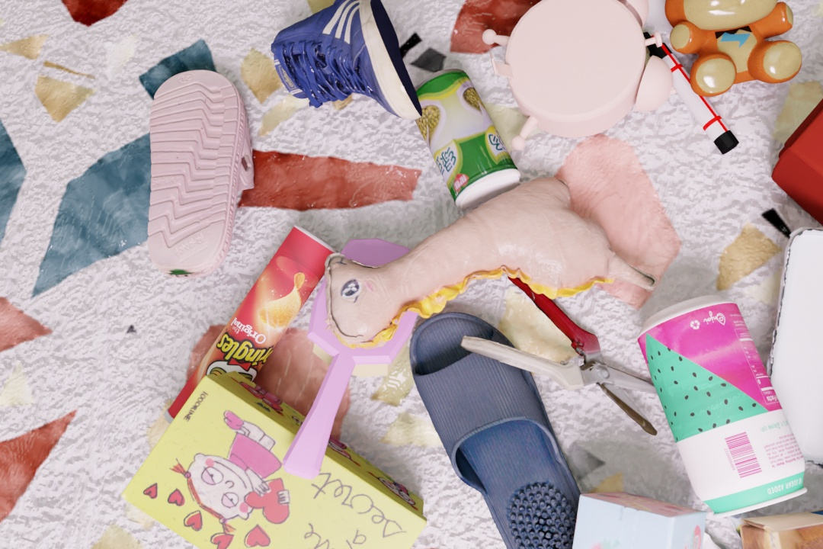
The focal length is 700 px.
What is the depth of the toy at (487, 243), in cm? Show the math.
Edge pixels: (335, 335), (653, 276)
Physical size across the view ≈ 27.9 cm
Size in pixels = √((653 - 335)² + (335 - 276)²) = 323 px
Depth = focal length × physical size / size in pixels = 700 × 27.9 / 323 = 60.5 cm
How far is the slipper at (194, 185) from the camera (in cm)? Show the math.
Edge pixels: (202, 70), (199, 274)
Physical size across the view ≈ 20.5 cm
Size in pixels = √((202 - 199)² + (274 - 70)²) = 204 px
Depth = focal length × physical size / size in pixels = 700 × 20.5 / 204 = 70.3 cm
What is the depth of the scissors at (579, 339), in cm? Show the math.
Edge pixels: (461, 343), (656, 432)
Physical size across the view ≈ 19.1 cm
Size in pixels = √((656 - 461)² + (432 - 343)²) = 214 px
Depth = focal length × physical size / size in pixels = 700 × 19.1 / 214 = 62.5 cm
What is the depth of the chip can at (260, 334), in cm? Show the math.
Edge pixels: (302, 229), (171, 418)
Physical size across the view ≈ 22.0 cm
Size in pixels = √((302 - 171)² + (418 - 229)²) = 230 px
Depth = focal length × physical size / size in pixels = 700 × 22.0 / 230 = 67.0 cm
